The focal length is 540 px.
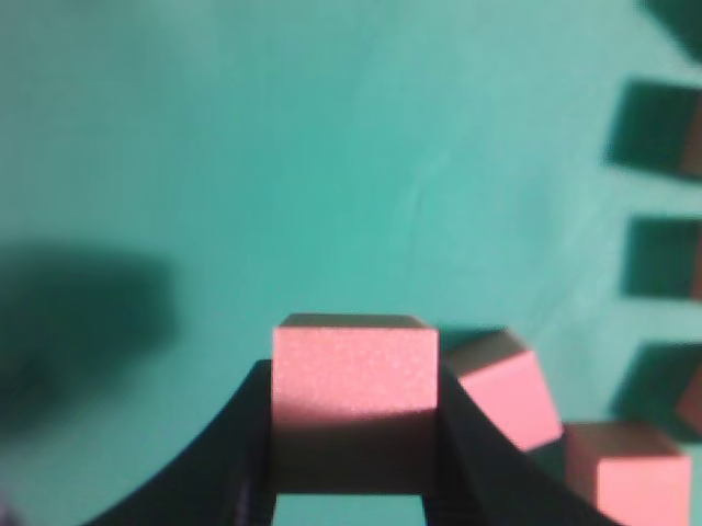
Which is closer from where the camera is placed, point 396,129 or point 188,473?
point 188,473

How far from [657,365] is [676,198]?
62 millimetres

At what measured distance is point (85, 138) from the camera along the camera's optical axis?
20.8 cm

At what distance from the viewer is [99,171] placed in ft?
0.683

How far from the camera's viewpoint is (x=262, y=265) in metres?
0.206

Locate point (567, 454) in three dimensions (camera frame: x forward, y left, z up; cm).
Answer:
(20.6, -8.1, -8.0)

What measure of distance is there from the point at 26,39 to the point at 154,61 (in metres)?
0.051

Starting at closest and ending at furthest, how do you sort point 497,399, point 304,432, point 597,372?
point 304,432, point 497,399, point 597,372

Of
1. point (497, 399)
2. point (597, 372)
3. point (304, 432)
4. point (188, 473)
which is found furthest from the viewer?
point (597, 372)

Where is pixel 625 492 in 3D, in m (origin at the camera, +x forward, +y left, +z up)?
(0.178, -0.089, -0.082)

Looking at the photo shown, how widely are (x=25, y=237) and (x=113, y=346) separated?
55 mm

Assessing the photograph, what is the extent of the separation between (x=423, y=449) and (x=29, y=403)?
19.1 centimetres

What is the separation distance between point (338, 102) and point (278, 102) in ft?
0.074

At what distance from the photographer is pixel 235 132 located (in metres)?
0.203

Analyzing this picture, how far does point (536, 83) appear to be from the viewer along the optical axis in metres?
0.195

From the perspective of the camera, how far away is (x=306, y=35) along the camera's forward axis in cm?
19.9

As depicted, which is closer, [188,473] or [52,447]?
[188,473]

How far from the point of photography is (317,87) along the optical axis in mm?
200

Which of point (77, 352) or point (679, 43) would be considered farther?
point (77, 352)

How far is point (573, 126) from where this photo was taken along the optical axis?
19.6cm

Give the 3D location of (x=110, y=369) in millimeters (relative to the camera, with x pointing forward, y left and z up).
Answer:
(214, 96, -50)

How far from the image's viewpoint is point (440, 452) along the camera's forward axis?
8.9cm
